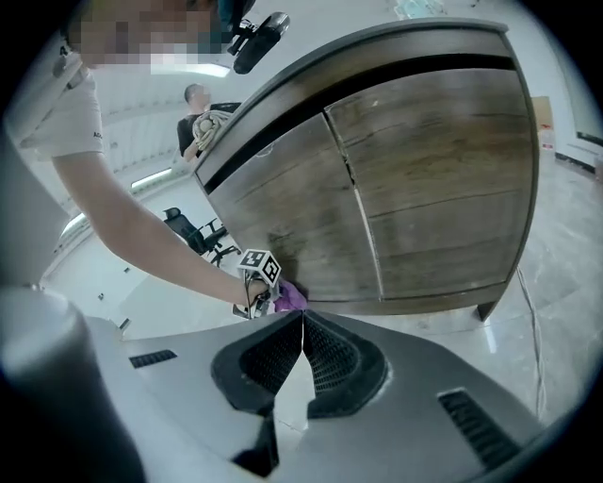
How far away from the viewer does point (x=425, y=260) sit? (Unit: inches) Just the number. 9.5
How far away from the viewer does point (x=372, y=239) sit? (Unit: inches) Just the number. 10.5
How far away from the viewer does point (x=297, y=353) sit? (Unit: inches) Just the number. 3.7
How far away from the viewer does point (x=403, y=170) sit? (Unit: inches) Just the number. 7.1
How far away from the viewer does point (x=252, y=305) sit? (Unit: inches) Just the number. 12.2
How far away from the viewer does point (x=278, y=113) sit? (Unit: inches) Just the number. 7.5
